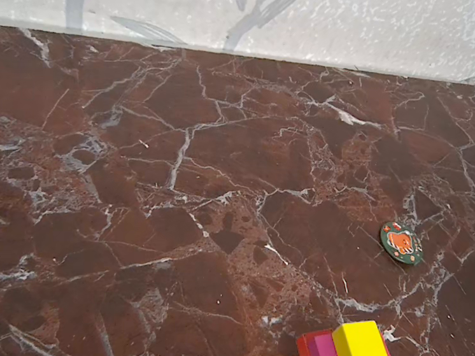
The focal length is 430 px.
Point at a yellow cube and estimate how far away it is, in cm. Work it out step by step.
Position in the image: (356, 338)
Edges: (337, 354), (383, 340)
Apparent size = sqrt((383 - 337)^2 + (354 - 340)^2) = 48 px
True size: about 3.5 cm
Depth = focal length * true size / apparent size = 430 * 3.5 / 48 = 31.4 cm
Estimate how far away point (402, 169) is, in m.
0.553
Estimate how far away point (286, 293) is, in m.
0.388
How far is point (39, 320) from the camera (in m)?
0.307
